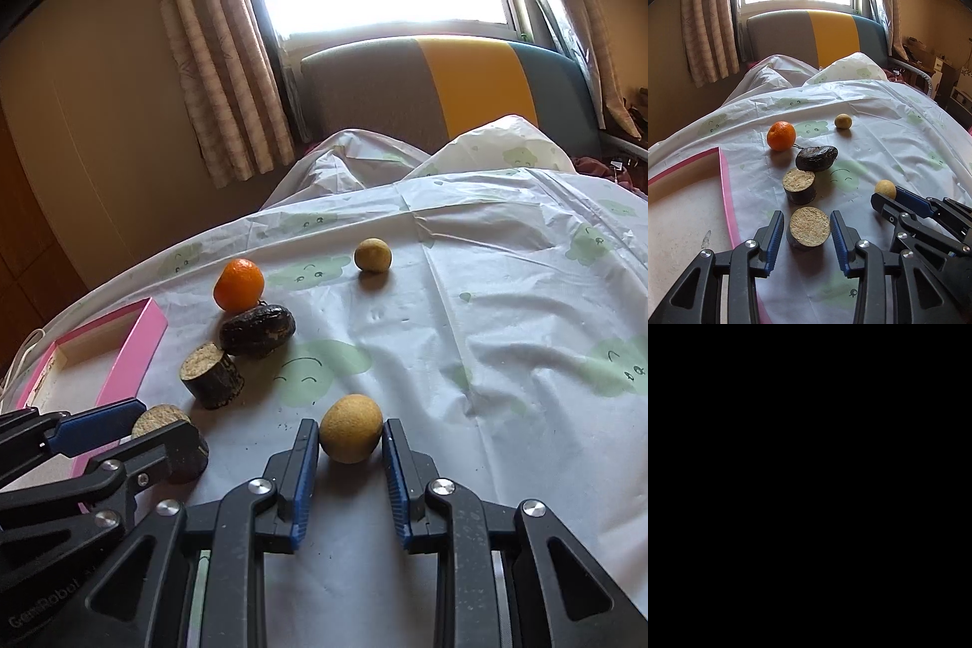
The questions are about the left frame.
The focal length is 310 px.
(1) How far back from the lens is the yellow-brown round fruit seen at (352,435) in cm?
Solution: 10.7 cm
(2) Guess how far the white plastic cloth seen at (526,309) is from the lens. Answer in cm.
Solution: 14.9 cm
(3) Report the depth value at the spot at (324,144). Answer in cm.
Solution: 63.6 cm
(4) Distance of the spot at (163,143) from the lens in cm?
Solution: 96.3 cm
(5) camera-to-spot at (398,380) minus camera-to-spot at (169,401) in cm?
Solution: -3.8 cm
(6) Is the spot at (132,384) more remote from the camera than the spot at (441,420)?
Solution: yes
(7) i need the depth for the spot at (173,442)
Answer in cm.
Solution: 10.8 cm
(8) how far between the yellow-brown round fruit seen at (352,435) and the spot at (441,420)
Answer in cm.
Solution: 4.1 cm
